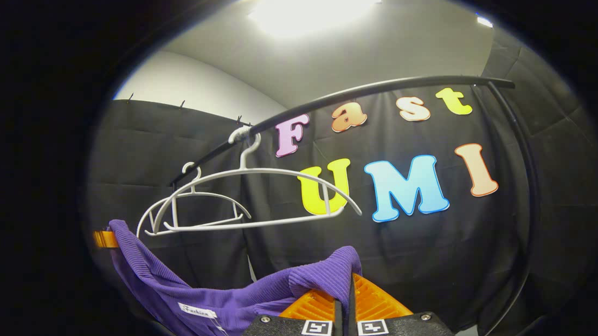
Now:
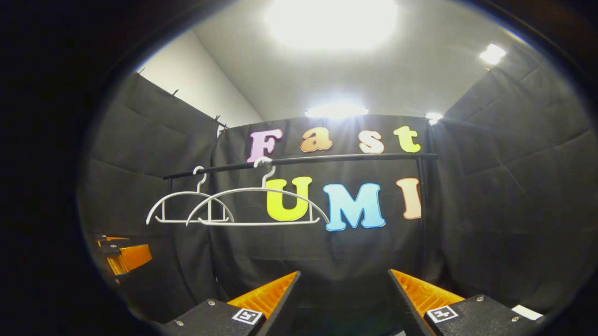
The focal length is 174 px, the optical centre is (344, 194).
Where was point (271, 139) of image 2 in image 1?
[298, 125]
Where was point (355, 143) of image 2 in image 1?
[395, 112]
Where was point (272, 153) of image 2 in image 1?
[302, 140]
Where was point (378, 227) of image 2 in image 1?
[440, 211]
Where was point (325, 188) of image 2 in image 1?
[367, 168]
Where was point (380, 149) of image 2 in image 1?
[425, 115]
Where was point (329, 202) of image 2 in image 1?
[374, 185]
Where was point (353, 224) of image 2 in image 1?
[408, 210]
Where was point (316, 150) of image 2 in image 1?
[350, 128]
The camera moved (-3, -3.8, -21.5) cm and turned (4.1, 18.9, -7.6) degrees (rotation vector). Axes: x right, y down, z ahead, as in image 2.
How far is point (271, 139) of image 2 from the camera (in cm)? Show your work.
Same point in image 1: (298, 125)
Lens distortion: too large to triangulate
Estimated depth ≈ 115.1 cm
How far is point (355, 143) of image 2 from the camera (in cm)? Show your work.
Same point in image 1: (395, 112)
Lens distortion: too large to triangulate
Estimated depth ≈ 115.3 cm
